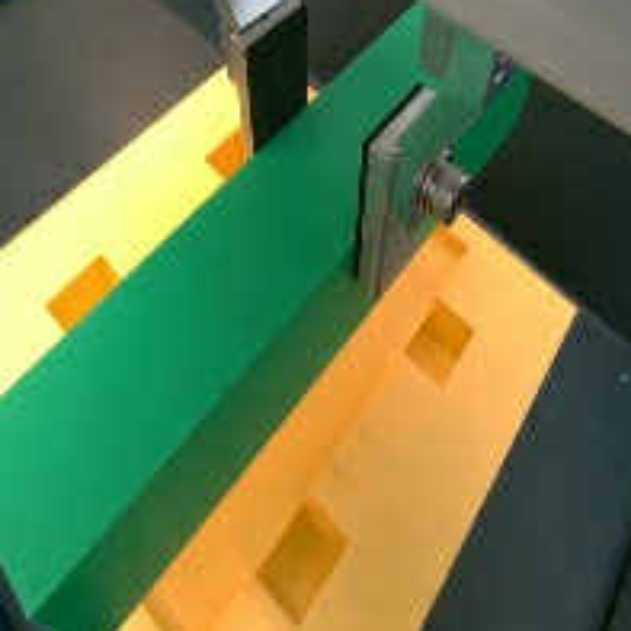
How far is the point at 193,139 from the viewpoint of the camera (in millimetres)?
286

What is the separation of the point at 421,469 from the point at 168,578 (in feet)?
0.363

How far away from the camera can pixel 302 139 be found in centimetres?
14.5

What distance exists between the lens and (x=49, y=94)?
1.193 ft

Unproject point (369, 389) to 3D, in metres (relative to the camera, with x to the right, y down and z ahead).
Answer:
(0.026, 0.027, 0.244)

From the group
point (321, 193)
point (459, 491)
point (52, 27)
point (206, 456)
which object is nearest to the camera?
point (206, 456)

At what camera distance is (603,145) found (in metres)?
0.274

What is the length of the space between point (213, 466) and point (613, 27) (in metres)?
0.101

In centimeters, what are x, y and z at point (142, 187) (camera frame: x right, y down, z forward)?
(-9.4, -5.2, 26.7)

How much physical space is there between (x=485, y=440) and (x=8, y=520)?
0.621 feet

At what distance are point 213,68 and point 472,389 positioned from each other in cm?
28.1

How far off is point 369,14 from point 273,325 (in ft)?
0.946

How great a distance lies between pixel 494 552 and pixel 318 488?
0.112 meters

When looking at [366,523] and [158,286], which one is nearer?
[158,286]

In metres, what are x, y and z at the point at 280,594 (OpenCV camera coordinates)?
(-0.015, 0.089, 0.211)

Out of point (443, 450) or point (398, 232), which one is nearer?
point (398, 232)

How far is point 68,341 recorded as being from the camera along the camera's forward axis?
0.114m

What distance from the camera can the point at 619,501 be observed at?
281 millimetres

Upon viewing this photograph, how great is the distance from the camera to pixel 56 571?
9.3cm

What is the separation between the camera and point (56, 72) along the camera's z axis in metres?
0.374

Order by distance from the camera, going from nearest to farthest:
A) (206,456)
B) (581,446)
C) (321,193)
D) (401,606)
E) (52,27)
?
(206,456), (321,193), (401,606), (581,446), (52,27)

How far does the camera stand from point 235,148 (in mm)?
299
